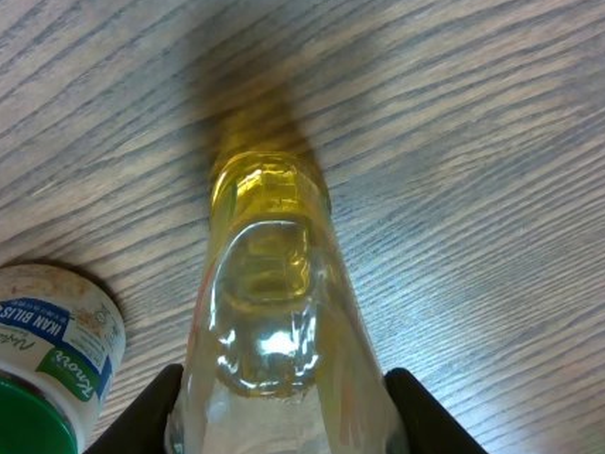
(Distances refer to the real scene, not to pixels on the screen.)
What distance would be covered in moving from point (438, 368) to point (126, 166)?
173 millimetres

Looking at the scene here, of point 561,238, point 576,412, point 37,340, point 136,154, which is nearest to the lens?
point 37,340

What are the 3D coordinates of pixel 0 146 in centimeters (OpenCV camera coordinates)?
(-11.2, -3.0, 16.7)

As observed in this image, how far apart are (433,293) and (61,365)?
0.496 feet

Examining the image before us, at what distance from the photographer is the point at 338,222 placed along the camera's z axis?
0.189 metres

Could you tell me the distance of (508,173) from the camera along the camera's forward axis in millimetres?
184

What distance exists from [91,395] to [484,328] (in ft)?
0.562

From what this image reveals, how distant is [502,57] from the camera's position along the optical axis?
16.4 cm

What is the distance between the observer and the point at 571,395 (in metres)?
0.243

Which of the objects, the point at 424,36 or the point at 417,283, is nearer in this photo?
the point at 424,36

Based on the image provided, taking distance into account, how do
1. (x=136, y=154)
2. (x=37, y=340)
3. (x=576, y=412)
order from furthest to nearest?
(x=576, y=412), (x=136, y=154), (x=37, y=340)

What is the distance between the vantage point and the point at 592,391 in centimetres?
24.2

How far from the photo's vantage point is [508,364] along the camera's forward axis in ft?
0.754

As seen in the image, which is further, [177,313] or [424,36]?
[177,313]

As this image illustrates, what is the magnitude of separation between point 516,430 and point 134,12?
0.272 metres

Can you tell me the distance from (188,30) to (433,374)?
0.625 ft

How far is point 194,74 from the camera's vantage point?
0.161 metres

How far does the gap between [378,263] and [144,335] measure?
0.111 m

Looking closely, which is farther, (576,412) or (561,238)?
(576,412)

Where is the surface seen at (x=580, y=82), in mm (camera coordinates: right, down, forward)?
(104, -54, 170)

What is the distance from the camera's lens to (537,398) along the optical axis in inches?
9.52

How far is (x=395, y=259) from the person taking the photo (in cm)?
19.9

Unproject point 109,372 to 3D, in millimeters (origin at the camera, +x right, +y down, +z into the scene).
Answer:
(-75, 56, 177)
